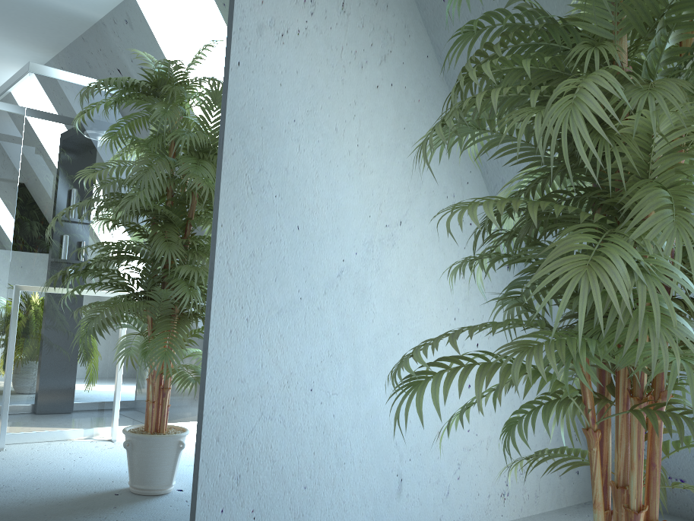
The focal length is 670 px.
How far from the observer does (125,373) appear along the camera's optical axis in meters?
1.78

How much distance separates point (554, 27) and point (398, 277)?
1.18 meters

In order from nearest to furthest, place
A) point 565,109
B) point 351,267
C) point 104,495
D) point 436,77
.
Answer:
point 565,109, point 104,495, point 351,267, point 436,77

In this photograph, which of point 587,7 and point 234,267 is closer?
point 587,7

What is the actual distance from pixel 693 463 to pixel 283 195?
2070 millimetres

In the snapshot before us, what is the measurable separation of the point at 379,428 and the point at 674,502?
1.57 meters

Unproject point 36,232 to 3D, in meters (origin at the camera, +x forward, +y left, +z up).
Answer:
(1.64, 0.76, 0.07)

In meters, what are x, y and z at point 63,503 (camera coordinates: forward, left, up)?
(1.67, 0.71, -0.60)

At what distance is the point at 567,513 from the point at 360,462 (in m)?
1.24

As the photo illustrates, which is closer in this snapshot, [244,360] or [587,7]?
[587,7]

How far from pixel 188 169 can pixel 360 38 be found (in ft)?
2.71

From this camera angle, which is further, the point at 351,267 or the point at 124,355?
the point at 351,267

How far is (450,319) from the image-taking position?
8.55 feet

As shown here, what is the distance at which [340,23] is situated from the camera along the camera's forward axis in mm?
2276

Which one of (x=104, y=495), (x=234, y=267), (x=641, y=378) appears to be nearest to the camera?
(x=641, y=378)

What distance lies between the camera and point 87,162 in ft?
5.68

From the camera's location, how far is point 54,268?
167 centimetres

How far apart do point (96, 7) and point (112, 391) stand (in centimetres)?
100

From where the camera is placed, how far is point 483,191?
9.04 feet

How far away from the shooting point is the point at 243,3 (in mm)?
2027

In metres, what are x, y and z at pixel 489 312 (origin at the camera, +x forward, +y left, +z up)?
(2.76, -0.58, -0.21)

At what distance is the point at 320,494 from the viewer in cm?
218

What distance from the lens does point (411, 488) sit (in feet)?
8.03
